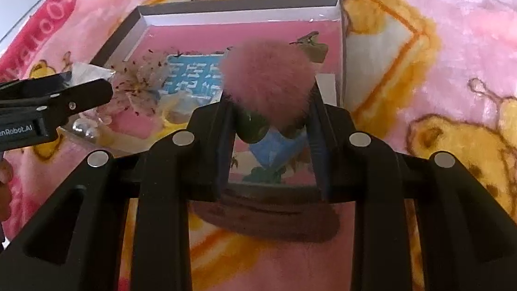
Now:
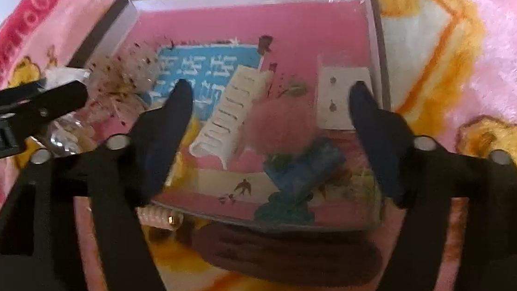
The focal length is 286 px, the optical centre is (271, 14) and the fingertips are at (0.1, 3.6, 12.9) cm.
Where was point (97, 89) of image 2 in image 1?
[115, 86]
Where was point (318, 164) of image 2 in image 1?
[291, 146]
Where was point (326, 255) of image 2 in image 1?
[293, 213]
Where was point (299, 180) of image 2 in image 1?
[275, 157]
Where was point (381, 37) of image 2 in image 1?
[345, 49]
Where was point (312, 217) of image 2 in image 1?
[284, 185]
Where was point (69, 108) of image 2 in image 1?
[96, 102]
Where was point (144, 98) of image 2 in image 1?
[154, 94]
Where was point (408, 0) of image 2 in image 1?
[376, 20]
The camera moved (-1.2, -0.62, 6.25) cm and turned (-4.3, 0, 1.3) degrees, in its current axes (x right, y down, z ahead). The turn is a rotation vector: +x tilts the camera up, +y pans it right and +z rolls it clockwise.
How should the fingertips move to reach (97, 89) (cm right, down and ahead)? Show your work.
Same point in image 1: (115, 86)
Lens distortion: too large to triangulate
Depth by eye ≈ 22.8 cm
Right of the camera ≈ -16.5 cm
Down from the camera ≈ 7.1 cm
From the fingertips = (right, down, depth) - fingertips = (-16.5, 7.1, 22.8) - (0.1, 3.6, 12.9) = (-16.6, 3.5, 9.9) cm
Would the fingertips close on that exact spot? no
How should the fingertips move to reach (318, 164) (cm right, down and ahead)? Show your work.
Same point in image 1: (291, 146)
Lens distortion: too large to triangulate
Depth by eye ≈ 14.9 cm
Right of the camera ≈ 2.8 cm
Down from the camera ≈ 8.8 cm
From the fingertips = (right, down, depth) - fingertips = (2.8, 8.8, 14.9) - (0.1, 3.6, 12.9) = (2.7, 5.2, 2.0) cm
Would the fingertips close on that exact spot? no
